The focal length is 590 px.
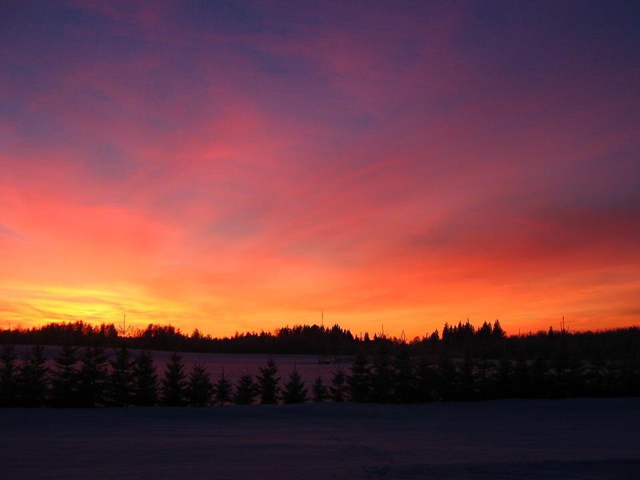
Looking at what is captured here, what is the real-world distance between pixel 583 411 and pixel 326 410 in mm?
9915

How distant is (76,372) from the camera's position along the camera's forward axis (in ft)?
76.6

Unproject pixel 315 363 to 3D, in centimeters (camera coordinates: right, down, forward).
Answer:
(-52, 1282, 6166)

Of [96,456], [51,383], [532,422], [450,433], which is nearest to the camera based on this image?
[96,456]

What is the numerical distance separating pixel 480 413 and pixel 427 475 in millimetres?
13980

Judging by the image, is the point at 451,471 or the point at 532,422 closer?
the point at 451,471

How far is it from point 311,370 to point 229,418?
30642mm

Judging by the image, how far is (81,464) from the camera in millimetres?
10672

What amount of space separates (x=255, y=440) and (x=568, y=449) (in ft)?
23.0

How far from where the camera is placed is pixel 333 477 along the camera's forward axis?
9375 mm

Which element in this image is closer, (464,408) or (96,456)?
(96,456)

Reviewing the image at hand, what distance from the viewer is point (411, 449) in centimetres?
1267

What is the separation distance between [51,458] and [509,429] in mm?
12197

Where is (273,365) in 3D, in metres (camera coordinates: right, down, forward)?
(-2.05, 5.46, 25.81)

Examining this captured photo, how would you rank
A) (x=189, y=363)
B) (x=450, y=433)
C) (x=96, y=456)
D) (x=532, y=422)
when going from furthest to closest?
(x=189, y=363), (x=532, y=422), (x=450, y=433), (x=96, y=456)

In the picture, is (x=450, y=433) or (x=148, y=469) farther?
(x=450, y=433)

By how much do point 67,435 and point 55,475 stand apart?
5.71 metres

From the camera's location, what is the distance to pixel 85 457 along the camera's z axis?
37.7 ft

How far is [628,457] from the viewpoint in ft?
35.7

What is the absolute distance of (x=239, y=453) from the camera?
39.7 ft

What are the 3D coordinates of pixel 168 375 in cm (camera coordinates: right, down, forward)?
(-613, 545, 2389)

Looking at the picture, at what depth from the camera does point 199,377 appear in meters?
23.9

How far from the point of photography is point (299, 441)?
45.3ft
